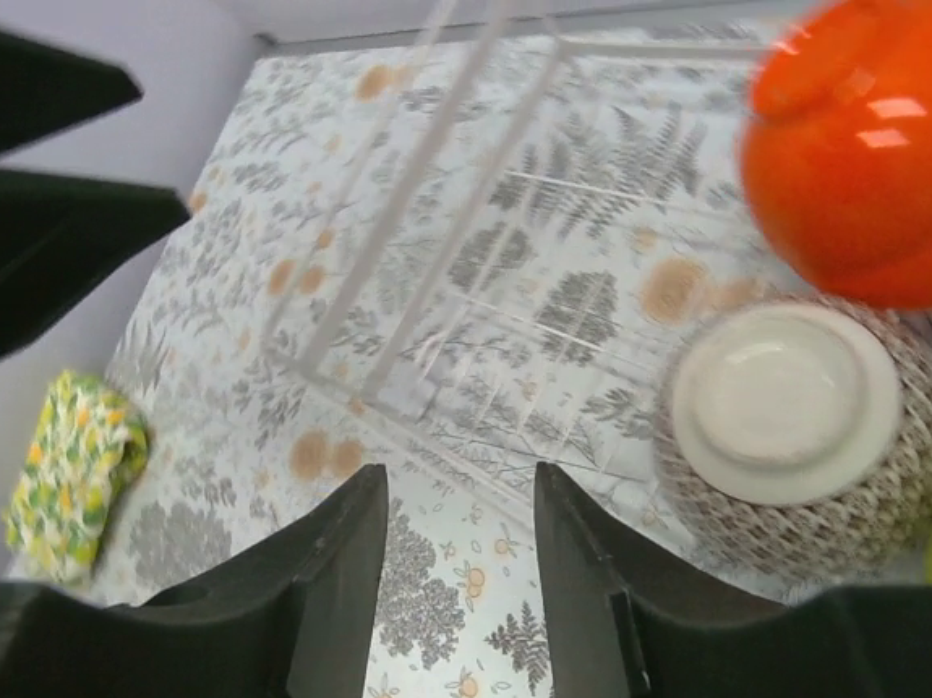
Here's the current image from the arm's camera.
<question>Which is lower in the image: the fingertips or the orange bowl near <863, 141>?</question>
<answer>The fingertips.</answer>
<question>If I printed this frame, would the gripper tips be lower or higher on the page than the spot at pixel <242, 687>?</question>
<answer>Higher.</answer>
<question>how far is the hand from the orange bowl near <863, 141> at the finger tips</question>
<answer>18.9 centimetres.</answer>
